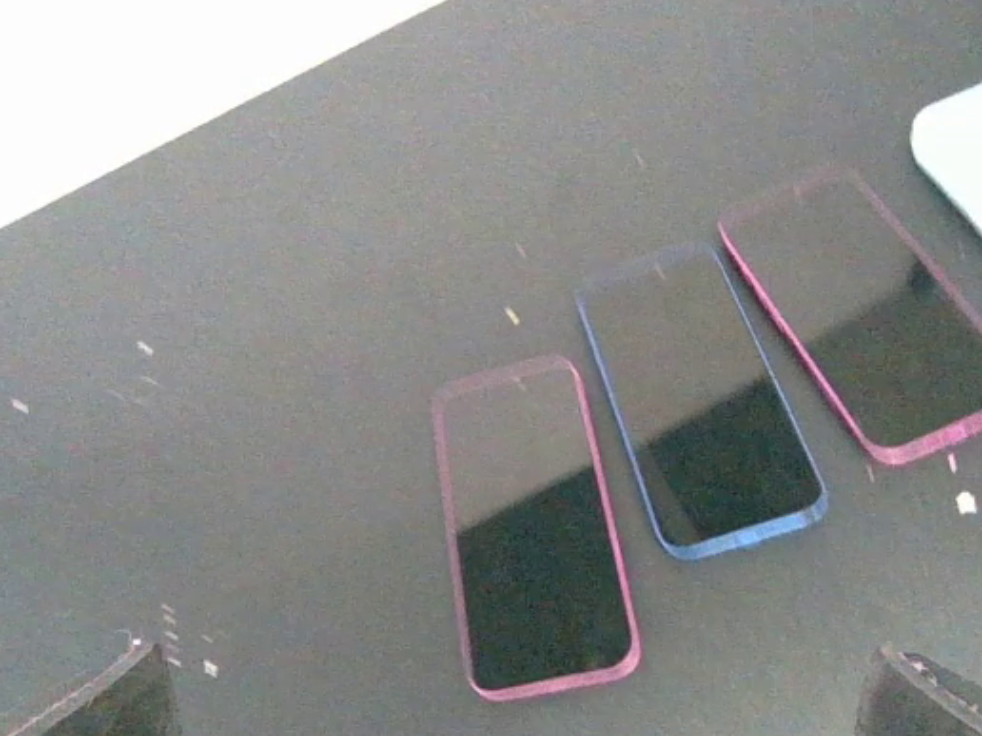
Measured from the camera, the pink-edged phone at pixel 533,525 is 33.3 centimeters away.
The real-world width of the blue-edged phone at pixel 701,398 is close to 7.3 centimeters.
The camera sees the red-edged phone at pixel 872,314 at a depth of 33.3 centimeters.
